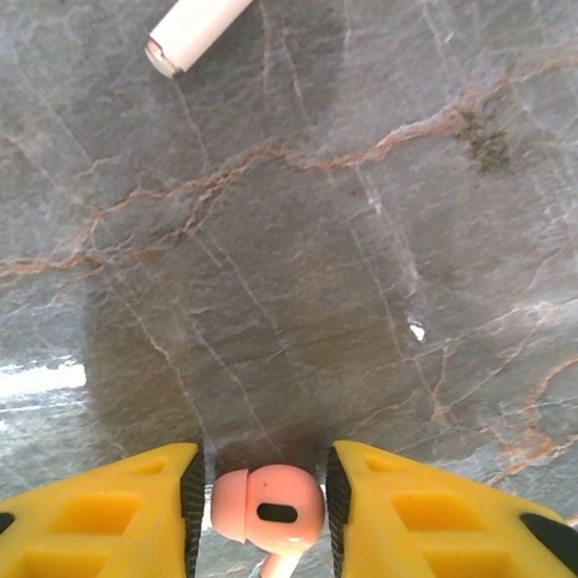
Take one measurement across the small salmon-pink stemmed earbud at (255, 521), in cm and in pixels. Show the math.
Actual span: about 2.1 cm
Opposite edges: (212, 521), (323, 521)
Span in pixels = 323 - 212 = 111 px
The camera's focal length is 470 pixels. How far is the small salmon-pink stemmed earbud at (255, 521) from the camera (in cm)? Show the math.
Depth = focal length * actual span / span in pixels = 470 * 2.1 / 111 = 8.9 cm
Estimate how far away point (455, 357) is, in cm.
8.7
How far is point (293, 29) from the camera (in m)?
0.064
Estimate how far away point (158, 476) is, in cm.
7.4
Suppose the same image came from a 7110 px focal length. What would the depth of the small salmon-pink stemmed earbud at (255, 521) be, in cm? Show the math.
Depth = focal length * actual span / span in pixels = 7110 * 2.1 / 111 = 134.5 cm
